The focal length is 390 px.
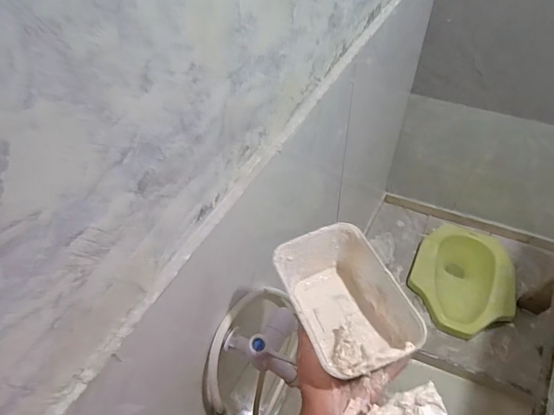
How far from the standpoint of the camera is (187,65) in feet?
1.12

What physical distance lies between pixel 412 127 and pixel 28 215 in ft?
4.58

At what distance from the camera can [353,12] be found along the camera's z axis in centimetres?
64.1

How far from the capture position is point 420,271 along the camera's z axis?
1477 millimetres

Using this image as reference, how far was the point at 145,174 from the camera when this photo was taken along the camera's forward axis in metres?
0.34

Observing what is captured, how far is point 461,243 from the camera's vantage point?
5.009 feet

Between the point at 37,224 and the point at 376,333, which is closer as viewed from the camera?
the point at 37,224

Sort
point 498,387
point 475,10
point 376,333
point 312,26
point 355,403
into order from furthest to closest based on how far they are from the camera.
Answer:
1. point 498,387
2. point 475,10
3. point 312,26
4. point 376,333
5. point 355,403

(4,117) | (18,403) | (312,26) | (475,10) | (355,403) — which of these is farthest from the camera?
(475,10)

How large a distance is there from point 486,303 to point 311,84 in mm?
1254

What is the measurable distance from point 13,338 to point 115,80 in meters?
0.20

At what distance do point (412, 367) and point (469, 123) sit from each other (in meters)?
0.86

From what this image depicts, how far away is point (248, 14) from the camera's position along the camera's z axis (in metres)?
0.39

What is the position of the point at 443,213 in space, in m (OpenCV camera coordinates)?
(0.712, 0.027, 1.679)

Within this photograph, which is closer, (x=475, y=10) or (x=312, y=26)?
(x=312, y=26)

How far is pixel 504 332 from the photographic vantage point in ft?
4.43

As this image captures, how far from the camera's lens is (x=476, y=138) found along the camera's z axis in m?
1.40

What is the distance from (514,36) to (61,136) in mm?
1283

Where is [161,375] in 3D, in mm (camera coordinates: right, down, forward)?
(-146, 213, 498)

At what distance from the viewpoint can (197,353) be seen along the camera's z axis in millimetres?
571

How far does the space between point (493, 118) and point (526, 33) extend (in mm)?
288

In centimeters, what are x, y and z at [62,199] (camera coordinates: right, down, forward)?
(-15.2, -0.6, 27.7)

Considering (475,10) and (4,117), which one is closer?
(4,117)
